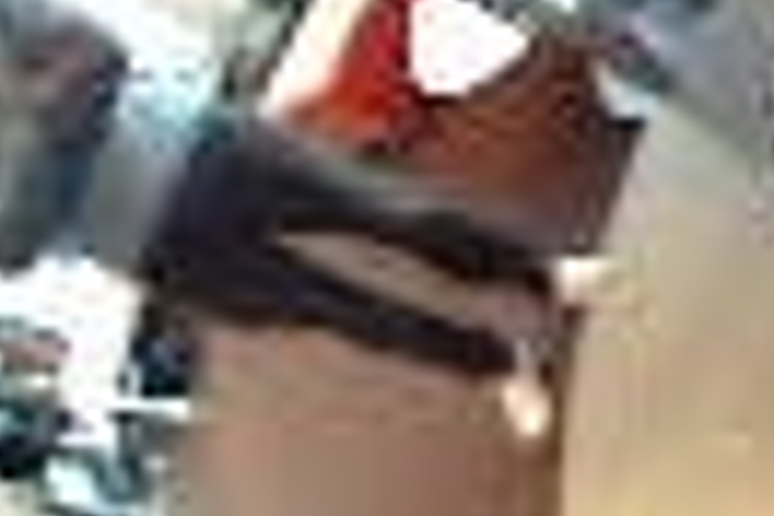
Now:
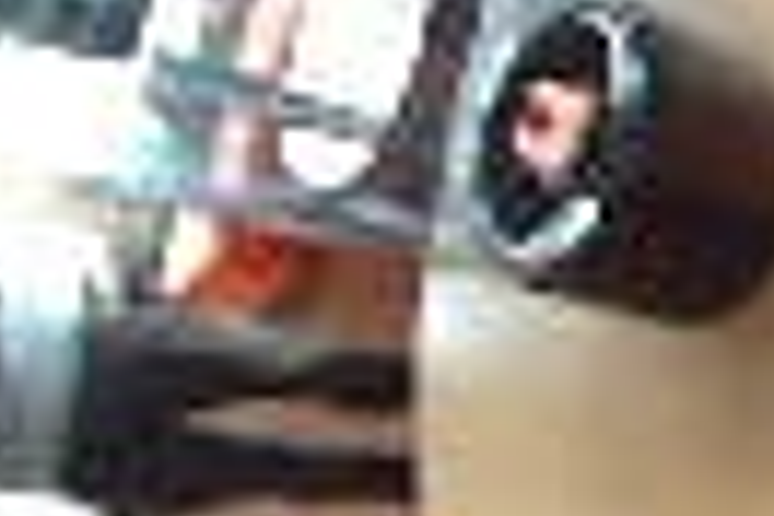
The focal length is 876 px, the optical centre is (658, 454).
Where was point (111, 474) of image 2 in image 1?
[187, 270]
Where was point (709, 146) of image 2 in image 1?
out of view
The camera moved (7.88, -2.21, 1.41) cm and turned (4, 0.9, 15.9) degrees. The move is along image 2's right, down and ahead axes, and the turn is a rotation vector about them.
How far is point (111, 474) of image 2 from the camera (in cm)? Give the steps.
Same point in image 1: (187, 270)
Lens distortion: too large to triangulate
Depth ≈ 128.9 cm
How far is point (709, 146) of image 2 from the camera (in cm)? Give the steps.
Same point in image 1: out of view, so can't triangulate
Depth ≈ 29.5 cm
